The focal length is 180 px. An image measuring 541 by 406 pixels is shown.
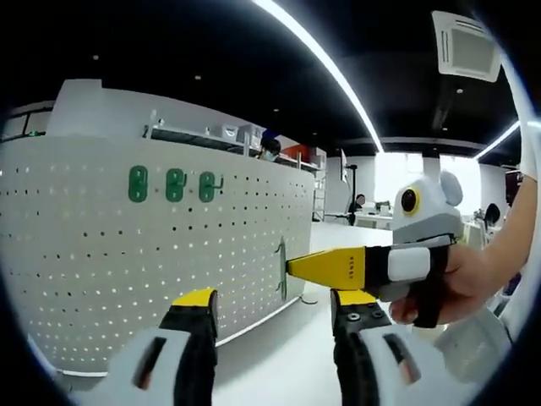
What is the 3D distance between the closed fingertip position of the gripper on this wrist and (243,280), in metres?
0.222

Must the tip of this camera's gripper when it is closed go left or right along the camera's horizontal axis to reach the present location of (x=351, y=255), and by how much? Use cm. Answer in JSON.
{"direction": "right", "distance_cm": 5.0}

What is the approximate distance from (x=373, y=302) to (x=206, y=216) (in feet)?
0.777

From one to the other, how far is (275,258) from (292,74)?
2694 mm

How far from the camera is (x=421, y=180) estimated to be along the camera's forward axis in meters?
0.126

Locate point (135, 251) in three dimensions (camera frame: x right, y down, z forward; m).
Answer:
(-0.173, 0.057, 0.173)

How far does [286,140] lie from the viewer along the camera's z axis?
13.732 ft

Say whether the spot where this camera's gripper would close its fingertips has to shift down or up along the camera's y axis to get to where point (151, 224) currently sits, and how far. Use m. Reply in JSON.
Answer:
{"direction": "up", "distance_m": 0.028}

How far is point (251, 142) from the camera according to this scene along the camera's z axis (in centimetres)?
281.2

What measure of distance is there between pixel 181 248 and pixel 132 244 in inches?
2.87

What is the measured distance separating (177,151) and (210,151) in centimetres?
5.1

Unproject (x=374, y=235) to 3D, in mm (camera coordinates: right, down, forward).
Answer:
(907, 255, 1400)

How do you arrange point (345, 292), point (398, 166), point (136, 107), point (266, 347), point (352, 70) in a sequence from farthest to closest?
1. point (398, 166)
2. point (352, 70)
3. point (136, 107)
4. point (266, 347)
5. point (345, 292)

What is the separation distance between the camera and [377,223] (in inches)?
128.78

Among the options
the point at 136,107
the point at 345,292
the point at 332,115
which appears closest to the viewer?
the point at 345,292

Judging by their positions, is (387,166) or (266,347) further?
(387,166)

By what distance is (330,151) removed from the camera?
5121mm

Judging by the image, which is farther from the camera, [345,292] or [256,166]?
[256,166]

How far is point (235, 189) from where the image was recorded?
29.0cm

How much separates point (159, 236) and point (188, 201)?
0.210 ft

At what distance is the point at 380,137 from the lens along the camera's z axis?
3.864 m

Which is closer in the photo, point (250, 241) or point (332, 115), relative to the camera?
point (250, 241)

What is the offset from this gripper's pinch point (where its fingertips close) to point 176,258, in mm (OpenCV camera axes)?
(-132, 22, 94)

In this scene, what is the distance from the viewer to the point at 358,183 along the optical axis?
501.6cm

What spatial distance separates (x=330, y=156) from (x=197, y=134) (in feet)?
13.923

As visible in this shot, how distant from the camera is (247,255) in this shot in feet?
1.057

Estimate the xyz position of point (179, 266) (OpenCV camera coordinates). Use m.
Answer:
(-0.133, 0.086, 0.223)
